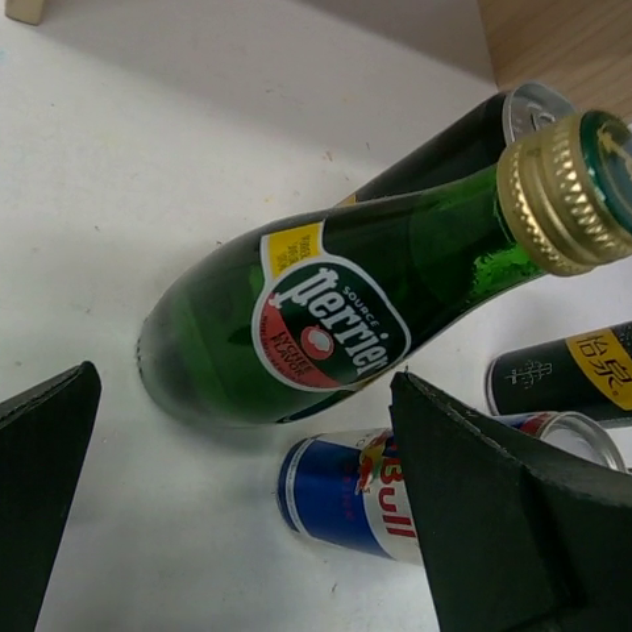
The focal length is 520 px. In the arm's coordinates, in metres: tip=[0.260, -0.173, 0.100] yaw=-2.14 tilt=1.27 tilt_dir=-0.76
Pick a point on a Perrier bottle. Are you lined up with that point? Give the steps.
Perrier bottle: pixel (291, 329)
Spot straight below the gripper: (217, 389)
Error right in the picture: about 0.003 m
Error up in the picture: about 0.010 m
Picture right, in the arm's axes = (cos(yaw), sin(yaw)) = (cos(-2.14), sin(-2.14)) = (-0.539, -0.842)
Picture up, in the arm's axes = (-sin(yaw), cos(yaw)) = (0.842, -0.539)
Move = error right * picture right + error up * picture up = 0.003 * (-0.539, -0.842) + 0.010 * (0.842, -0.539) = (0.007, -0.008) m
New position = tip + move = (0.260, -0.173) + (0.007, -0.008) = (0.267, -0.181) m
Length of the move = sqrt(0.007^2 + (-0.008)^2) = 0.011 m
Lined up (within 0.02 m)? 0.011 < 0.02, so yes
